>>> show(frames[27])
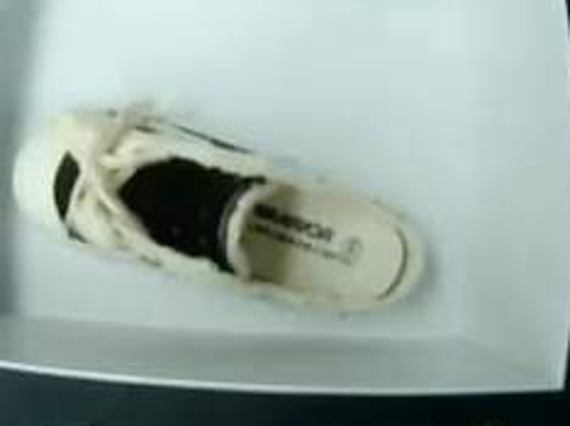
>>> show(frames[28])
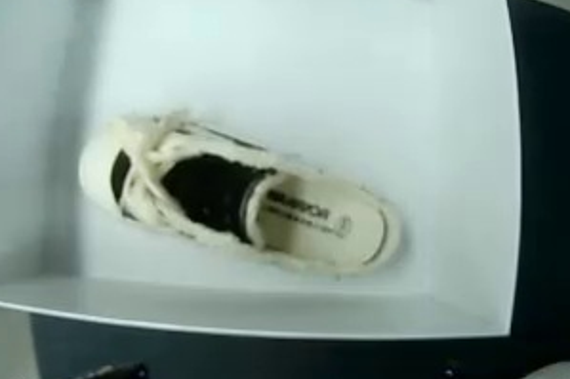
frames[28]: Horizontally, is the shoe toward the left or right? left
